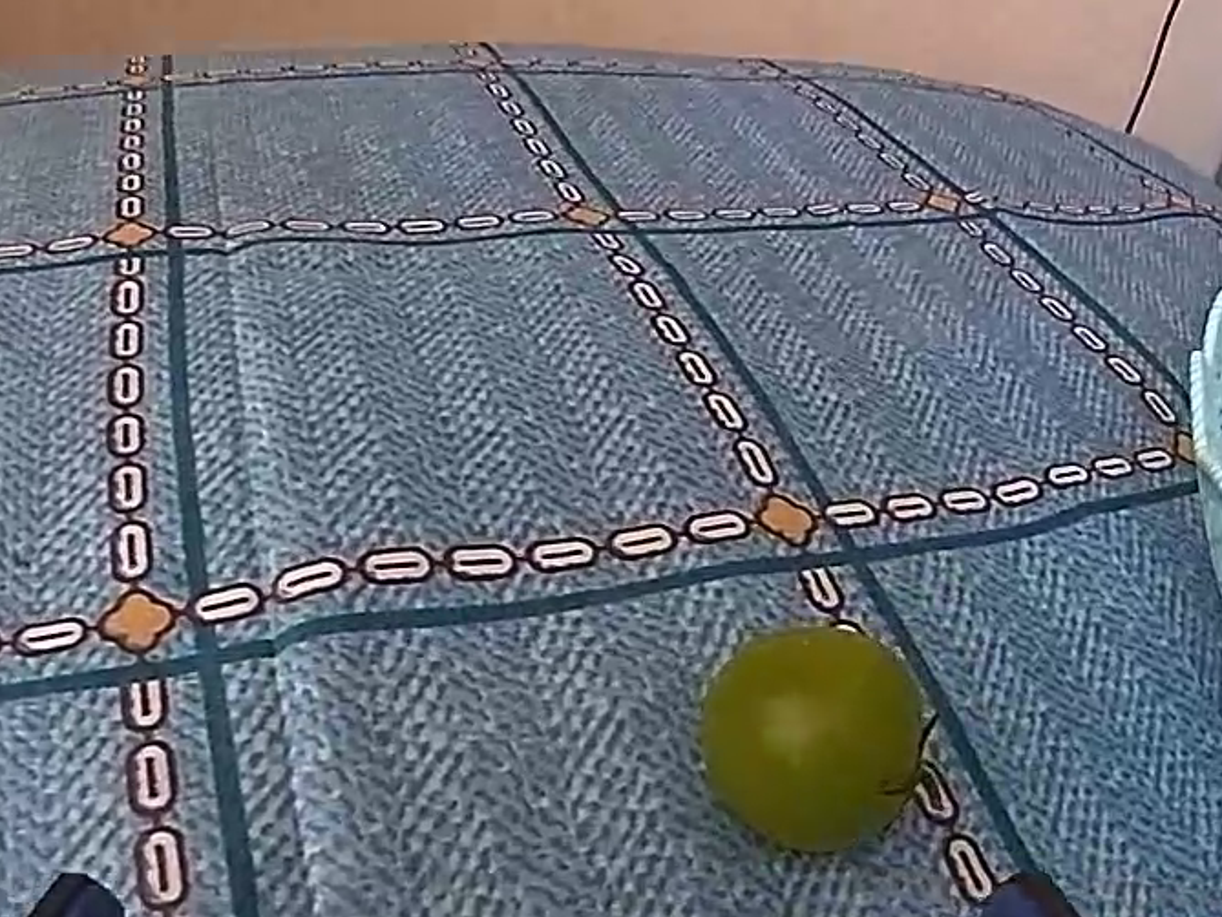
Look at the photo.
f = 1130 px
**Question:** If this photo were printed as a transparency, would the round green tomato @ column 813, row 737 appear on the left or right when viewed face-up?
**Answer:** right

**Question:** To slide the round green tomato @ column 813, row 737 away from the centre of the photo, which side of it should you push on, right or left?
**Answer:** left

